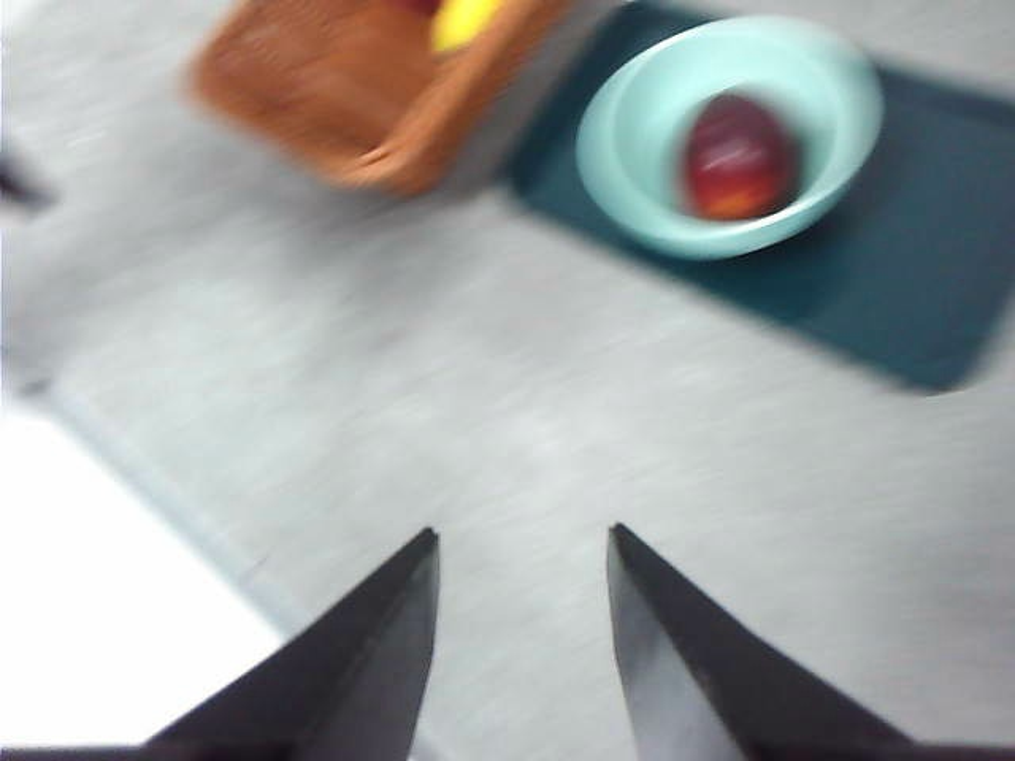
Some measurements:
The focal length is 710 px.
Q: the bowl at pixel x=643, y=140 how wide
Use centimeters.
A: Roughly 16.0 cm.
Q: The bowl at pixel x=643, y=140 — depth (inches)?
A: About 14.6 in from the camera.
